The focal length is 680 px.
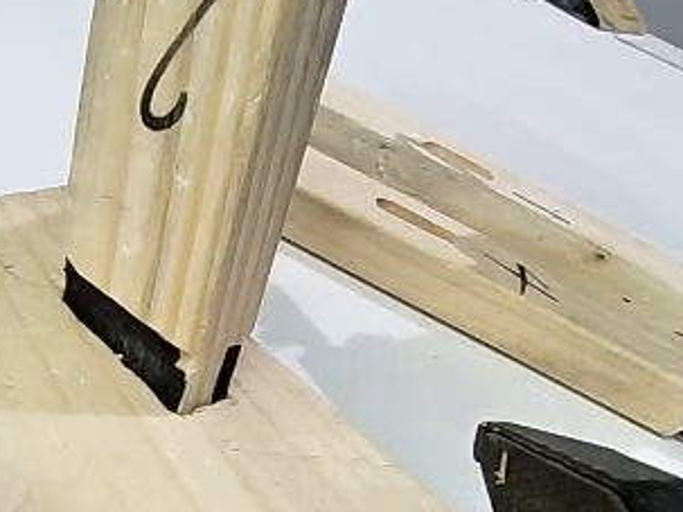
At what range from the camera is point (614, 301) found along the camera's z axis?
261 mm

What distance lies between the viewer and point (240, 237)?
11.5 centimetres

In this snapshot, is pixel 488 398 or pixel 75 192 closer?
pixel 75 192

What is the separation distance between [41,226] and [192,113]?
0.054 m

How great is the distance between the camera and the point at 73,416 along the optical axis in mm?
109

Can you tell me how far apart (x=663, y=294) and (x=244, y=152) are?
0.218 meters

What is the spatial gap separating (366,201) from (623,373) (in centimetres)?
10.2

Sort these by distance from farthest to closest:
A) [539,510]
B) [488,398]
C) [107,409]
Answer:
[488,398]
[107,409]
[539,510]

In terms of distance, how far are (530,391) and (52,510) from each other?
0.178 m

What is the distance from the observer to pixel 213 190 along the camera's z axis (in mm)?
112

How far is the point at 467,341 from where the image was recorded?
24.4 centimetres

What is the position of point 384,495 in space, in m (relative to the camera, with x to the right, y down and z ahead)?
(0.008, 0.044, 0.123)

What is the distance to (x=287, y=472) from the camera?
0.386 feet

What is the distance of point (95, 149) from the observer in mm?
120

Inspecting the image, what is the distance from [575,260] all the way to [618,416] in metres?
0.060

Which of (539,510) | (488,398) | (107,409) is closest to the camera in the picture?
(539,510)

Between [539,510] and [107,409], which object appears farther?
[107,409]

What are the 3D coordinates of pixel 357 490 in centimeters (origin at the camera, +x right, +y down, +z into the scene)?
(0.3, 4.2, 12.1)

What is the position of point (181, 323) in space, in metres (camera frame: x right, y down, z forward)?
(-0.028, 0.012, 0.118)

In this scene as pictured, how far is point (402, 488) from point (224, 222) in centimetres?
6.0

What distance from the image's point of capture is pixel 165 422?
0.116 meters

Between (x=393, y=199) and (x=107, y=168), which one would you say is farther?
(x=393, y=199)

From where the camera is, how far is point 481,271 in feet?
0.787
